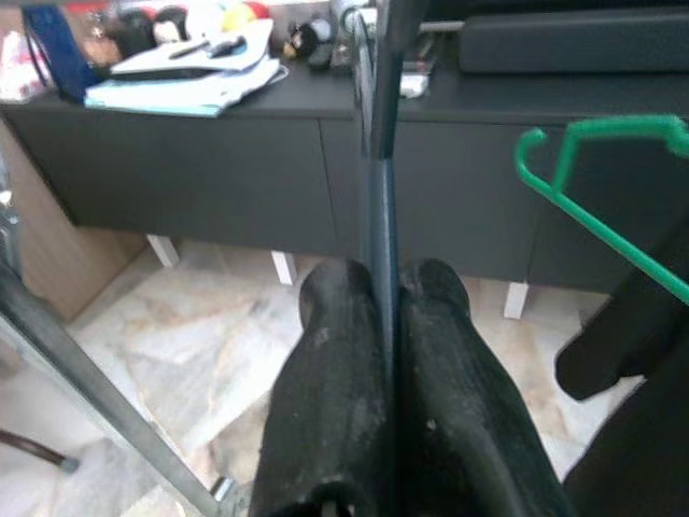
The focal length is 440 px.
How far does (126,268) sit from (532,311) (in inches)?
46.71

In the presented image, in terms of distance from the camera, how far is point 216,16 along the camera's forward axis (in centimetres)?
103.0

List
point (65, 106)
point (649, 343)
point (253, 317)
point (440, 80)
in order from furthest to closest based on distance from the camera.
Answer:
point (253, 317) → point (65, 106) → point (440, 80) → point (649, 343)

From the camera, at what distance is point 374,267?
8.9 centimetres

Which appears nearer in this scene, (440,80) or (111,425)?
(111,425)

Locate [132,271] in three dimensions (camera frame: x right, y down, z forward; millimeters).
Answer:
(-669, 41, 1353)

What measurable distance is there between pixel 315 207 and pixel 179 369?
53.5cm

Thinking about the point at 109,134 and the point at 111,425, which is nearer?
the point at 111,425

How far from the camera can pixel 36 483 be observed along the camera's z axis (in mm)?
889

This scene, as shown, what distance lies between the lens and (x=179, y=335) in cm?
113.7

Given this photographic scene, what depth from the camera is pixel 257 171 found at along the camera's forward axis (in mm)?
862

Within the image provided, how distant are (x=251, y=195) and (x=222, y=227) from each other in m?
0.138

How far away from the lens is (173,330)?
1152mm

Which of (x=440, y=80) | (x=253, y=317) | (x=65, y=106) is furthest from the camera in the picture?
(x=253, y=317)

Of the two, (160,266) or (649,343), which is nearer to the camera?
(649,343)

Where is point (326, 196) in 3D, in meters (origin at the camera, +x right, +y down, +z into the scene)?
(-0.043, -0.121, 0.855)

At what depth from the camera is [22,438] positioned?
0.868 m

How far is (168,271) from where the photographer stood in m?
1.333

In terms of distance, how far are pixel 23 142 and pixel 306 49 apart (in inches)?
27.67

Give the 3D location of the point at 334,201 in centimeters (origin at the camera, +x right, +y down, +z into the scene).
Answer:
(-2.8, -11.1, 85.9)

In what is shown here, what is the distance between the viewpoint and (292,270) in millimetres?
1188

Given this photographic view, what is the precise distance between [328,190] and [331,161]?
6.4cm

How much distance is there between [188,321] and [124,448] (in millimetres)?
845
